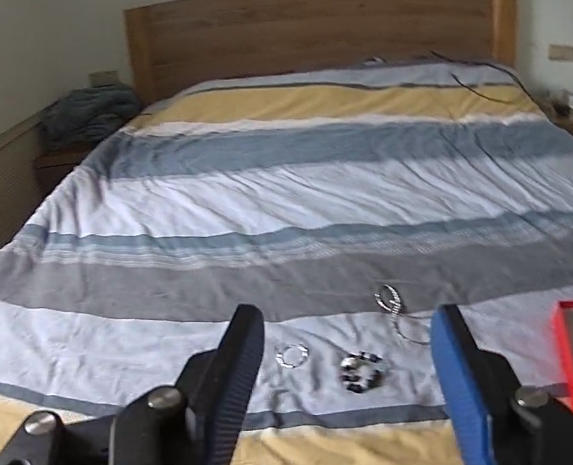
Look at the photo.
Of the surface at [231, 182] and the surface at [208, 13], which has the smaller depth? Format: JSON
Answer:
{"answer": "surface at [231, 182]"}
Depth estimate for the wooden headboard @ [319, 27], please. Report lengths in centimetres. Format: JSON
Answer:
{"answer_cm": 179}
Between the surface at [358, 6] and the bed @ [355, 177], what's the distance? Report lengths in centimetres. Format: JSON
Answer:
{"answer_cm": 110}
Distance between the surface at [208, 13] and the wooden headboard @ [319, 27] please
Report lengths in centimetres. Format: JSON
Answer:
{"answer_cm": 51}
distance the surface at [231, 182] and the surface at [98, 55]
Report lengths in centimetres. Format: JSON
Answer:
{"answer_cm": 138}
